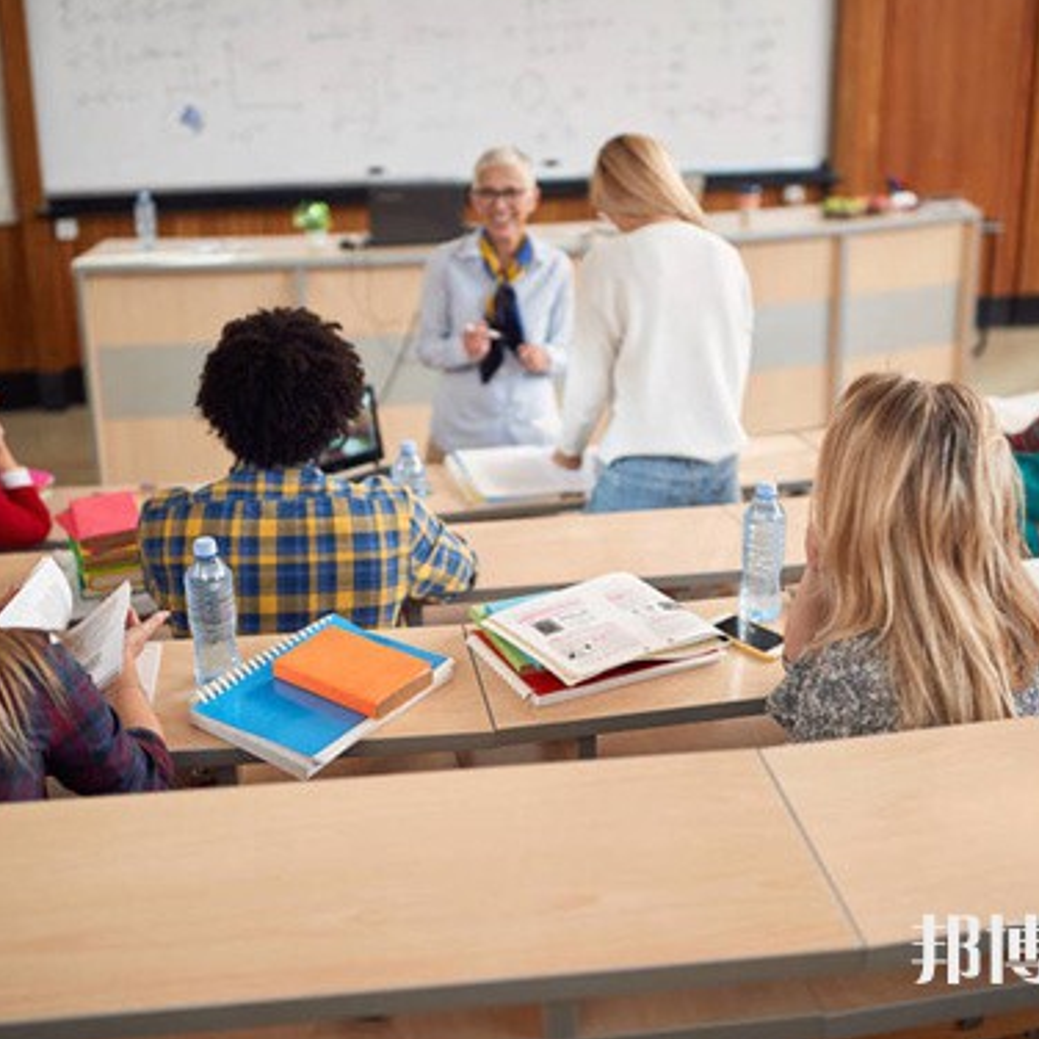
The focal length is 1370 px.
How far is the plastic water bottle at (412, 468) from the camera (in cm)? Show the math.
Edge pixels: (406, 439), (419, 498)
Physical size ~ 16.2 cm
Size in the image = sqrt((419 - 406)**2 + (498 - 439)**2) = 60 px
Distance from the camera = focal length * physical size / size in the image = 1370 * 16.2 / 60 = 369.9 cm
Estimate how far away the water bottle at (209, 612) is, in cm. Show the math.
Edge pixels: (205, 536), (218, 682)
Physical size ~ 26.0 cm
Size in the image = sqrt((218 - 205)**2 + (682 - 536)**2) = 147 px
Distance from the camera = focal length * physical size / size in the image = 1370 * 26.0 / 147 = 242.3 cm
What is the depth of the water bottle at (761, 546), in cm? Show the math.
Edge pixels: (767, 482), (759, 626)
Physical size ~ 29.7 cm
Size in the image = sqrt((767 - 759)**2 + (626 - 482)**2) = 144 px
Distance from the camera = focal length * physical size / size in the image = 1370 * 29.7 / 144 = 282.6 cm
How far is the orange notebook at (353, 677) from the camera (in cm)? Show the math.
Edge pixels: (273, 664), (433, 678)
Physical size ~ 27.1 cm
Size in the image = sqrt((433 - 273)**2 + (678 - 664)**2) = 161 px
Distance from the camera = focal length * physical size / size in the image = 1370 * 27.1 / 161 = 230.6 cm
